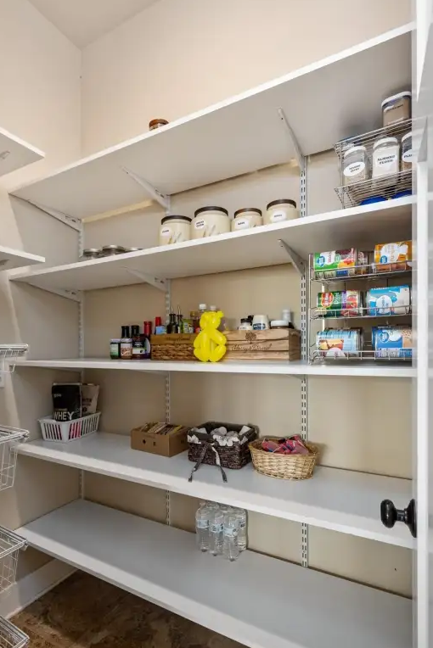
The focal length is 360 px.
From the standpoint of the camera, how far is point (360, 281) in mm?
1307

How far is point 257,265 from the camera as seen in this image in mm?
1567

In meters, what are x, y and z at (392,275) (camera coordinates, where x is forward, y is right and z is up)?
(1.10, 0.53, 0.15)

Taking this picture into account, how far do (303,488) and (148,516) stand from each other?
3.26 feet

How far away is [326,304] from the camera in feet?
3.70

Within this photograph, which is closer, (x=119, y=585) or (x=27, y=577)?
(x=119, y=585)

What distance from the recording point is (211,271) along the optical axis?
5.45ft

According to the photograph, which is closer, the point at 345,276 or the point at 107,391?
the point at 345,276

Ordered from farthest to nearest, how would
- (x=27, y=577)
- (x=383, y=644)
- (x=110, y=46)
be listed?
(x=110, y=46), (x=27, y=577), (x=383, y=644)

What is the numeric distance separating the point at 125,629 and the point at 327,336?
1.53 metres

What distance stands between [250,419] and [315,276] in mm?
728

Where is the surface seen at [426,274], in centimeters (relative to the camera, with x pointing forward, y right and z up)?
(60, 35, 8)

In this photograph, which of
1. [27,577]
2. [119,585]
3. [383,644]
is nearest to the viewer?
[383,644]

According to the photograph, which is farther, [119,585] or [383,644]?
[119,585]

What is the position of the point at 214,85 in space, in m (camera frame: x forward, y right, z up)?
(1.71, -0.01, 1.11)

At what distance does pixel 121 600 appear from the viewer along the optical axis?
1.66 m

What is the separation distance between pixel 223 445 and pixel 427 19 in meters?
1.28

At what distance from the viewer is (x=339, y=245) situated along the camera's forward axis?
1309mm

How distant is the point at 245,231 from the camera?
1.14 metres

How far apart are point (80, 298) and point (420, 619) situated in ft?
6.52

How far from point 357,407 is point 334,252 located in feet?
2.02

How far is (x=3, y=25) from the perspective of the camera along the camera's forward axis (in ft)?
5.66

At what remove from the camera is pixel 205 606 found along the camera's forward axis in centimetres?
119
